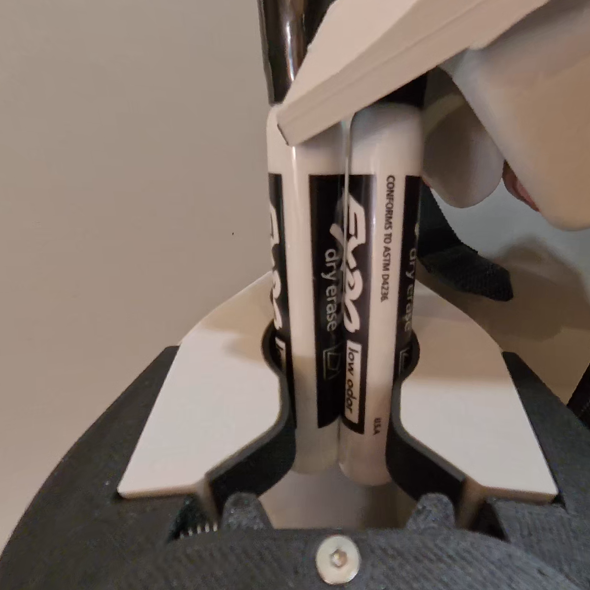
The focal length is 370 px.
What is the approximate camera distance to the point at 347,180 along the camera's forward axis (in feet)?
0.255

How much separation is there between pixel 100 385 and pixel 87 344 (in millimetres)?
20

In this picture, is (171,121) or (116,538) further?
(171,121)

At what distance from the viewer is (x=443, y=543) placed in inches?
1.89

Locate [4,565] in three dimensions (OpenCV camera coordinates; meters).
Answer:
(-0.041, 0.039, 0.058)

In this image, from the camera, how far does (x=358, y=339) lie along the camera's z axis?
8.2cm

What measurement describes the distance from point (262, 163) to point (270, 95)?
119mm

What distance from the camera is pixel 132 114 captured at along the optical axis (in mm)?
205

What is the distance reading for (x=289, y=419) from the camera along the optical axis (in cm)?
7.8

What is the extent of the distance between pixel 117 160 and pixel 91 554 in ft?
0.610

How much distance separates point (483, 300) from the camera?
0.161 m

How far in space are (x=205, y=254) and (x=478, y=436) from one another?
5.81 inches

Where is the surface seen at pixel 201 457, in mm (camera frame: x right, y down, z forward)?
(-16, 30, 69)

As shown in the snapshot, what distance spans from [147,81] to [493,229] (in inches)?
7.52

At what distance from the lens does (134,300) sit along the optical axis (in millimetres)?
183

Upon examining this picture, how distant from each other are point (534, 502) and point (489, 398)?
2.2cm

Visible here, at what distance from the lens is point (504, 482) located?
58mm

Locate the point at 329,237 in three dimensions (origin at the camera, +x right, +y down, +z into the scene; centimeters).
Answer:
(0.8, -1.2, 7.9)

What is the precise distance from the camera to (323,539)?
5.1cm

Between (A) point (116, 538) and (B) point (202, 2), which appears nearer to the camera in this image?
(A) point (116, 538)
